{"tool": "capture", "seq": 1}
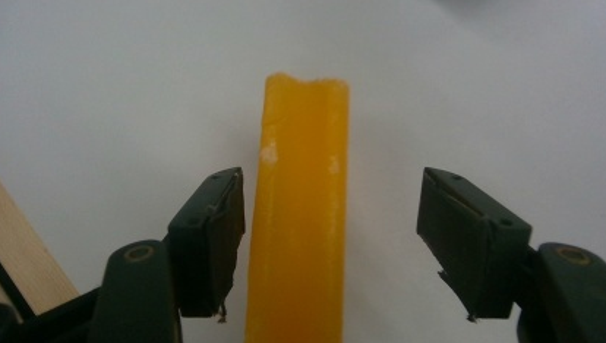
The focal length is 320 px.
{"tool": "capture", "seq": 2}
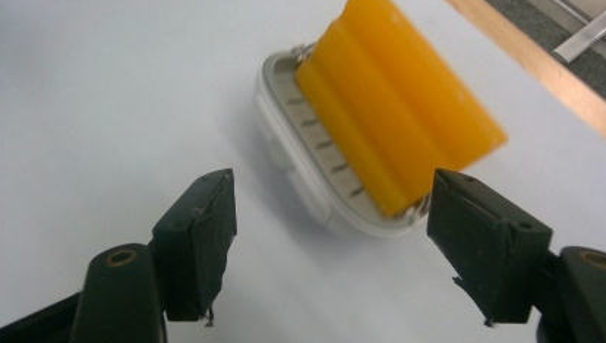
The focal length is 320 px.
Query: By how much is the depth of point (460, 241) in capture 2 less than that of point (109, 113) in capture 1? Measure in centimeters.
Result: 8.8 centimeters.
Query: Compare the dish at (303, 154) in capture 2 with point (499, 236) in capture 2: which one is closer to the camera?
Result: Point (499, 236) in capture 2.
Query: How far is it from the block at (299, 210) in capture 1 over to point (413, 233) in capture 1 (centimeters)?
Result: 8.9 centimeters.
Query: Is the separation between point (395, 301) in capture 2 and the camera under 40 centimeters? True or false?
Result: True.
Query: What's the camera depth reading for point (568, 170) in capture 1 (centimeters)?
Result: 16.8 centimeters.
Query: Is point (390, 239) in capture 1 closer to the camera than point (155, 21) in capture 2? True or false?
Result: True.
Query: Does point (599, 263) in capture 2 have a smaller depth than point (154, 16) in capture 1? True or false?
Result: True.
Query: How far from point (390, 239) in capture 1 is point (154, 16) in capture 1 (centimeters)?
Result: 18.0 centimeters.
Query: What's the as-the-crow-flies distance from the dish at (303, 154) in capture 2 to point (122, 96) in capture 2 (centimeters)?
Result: 14.8 centimeters.
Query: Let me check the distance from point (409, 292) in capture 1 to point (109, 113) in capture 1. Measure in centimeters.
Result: 18.1 centimeters.
